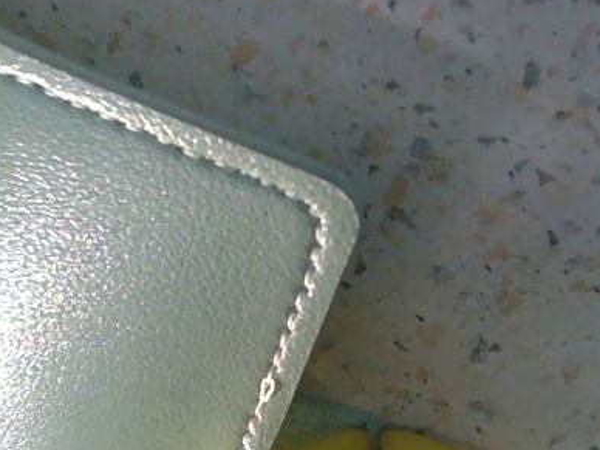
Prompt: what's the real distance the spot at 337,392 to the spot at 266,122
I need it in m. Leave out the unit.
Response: 0.041

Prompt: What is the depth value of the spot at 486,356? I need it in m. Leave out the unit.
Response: 0.083

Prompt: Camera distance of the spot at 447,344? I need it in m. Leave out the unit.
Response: 0.084

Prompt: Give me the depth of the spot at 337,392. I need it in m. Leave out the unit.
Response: 0.091

